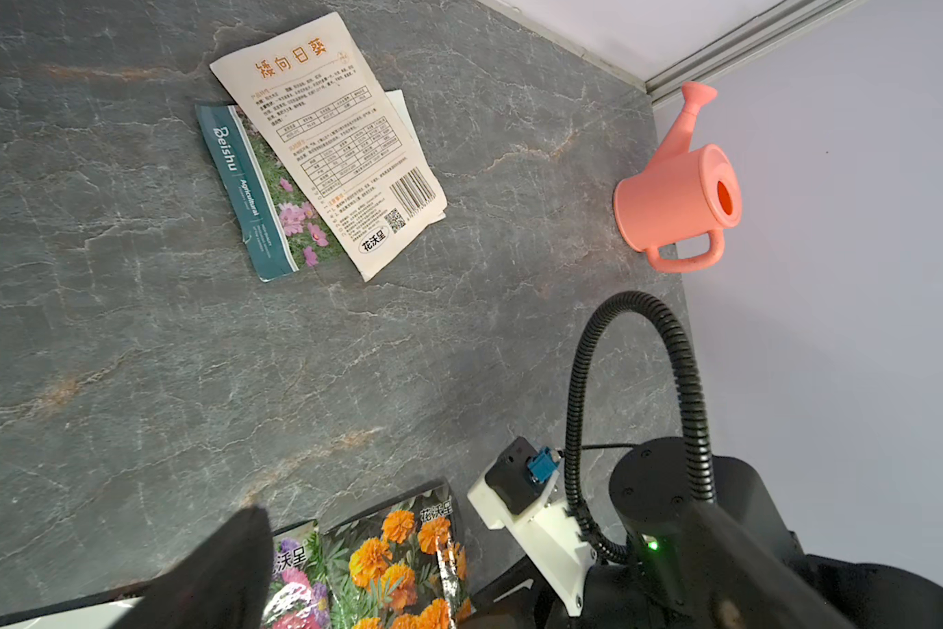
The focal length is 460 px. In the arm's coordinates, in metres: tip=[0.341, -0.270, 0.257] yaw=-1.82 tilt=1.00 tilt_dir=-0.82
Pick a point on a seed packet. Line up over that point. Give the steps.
Seed packet: pixel (395, 556)
Where the gripper would land: (205, 471)
Error right in the image ≈ 0.129 m
Error up in the image ≈ -0.058 m
Image right, in the arm's axes = (cos(yaw), sin(yaw)) = (cos(-1.82), sin(-1.82)) = (-0.247, -0.969)
Image up, in the arm's axes = (-sin(yaw), cos(yaw)) = (0.969, -0.247)
Move = error right · image right + error up · image up = 0.129 · (-0.247, -0.969) + (-0.058) · (0.969, -0.247) = (-0.088, -0.111) m
New position = tip + move = (0.341, -0.270) + (-0.088, -0.111) = (0.253, -0.381) m
Distance to move = √((-0.088)² + (-0.111)²) = 0.142 m
Lined up before moving (within 0.02 m)? 0.142 ≥ 0.02, so no
